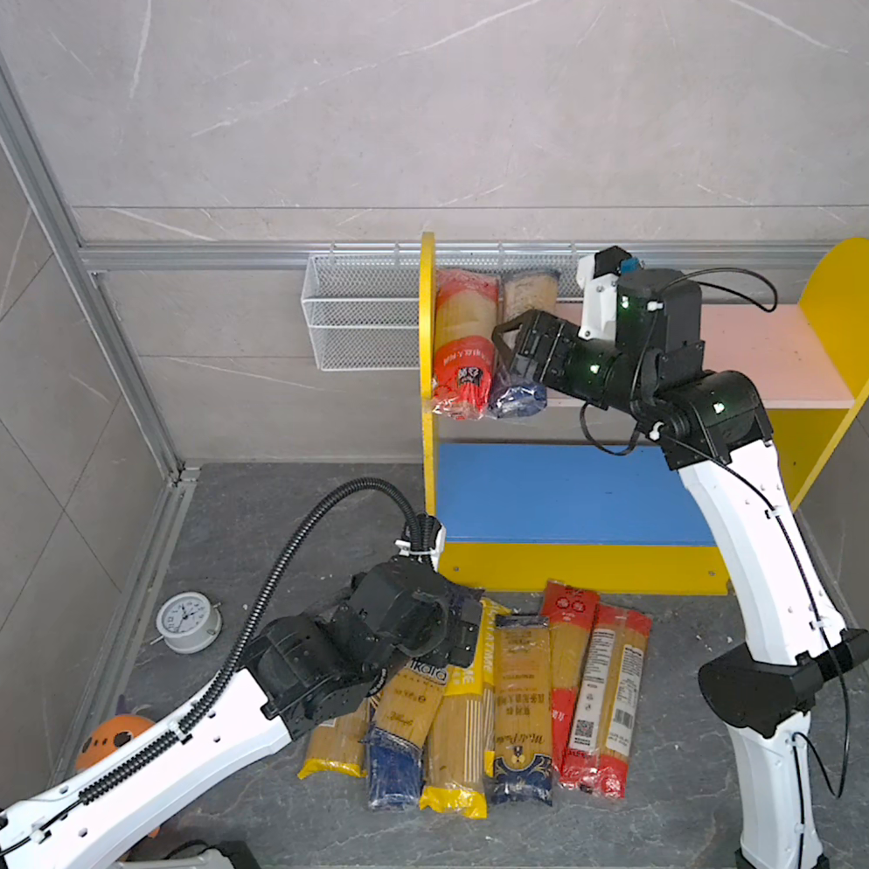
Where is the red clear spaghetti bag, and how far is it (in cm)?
(467, 303), 80.2 cm
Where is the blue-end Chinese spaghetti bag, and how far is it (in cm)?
(524, 663), 91.9 cm
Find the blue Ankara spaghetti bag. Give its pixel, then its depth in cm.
(412, 694), 84.7 cm
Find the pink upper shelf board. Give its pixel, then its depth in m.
(780, 346), 0.799 m
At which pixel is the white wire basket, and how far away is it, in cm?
(344, 295), 99.9 cm
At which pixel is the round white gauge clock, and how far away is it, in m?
(185, 620), 0.969 m
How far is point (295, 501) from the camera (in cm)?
117.7
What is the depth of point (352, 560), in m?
1.090
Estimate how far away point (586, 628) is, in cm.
97.3
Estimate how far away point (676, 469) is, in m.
0.546
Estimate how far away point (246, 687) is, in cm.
46.7
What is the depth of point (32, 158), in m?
0.818
